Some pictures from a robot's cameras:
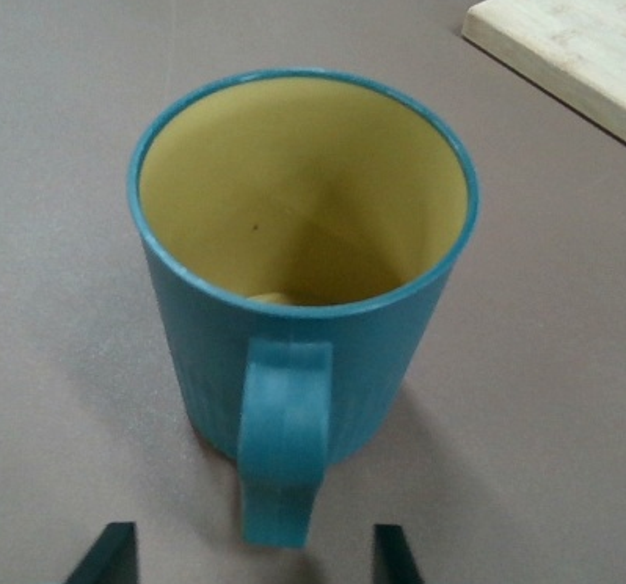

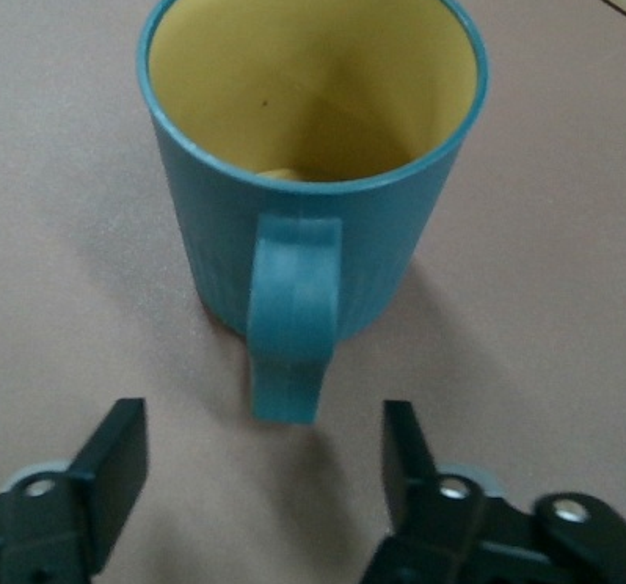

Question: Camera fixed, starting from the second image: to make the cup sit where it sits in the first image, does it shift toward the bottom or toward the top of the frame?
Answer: toward the bottom

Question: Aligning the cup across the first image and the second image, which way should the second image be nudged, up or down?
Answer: down

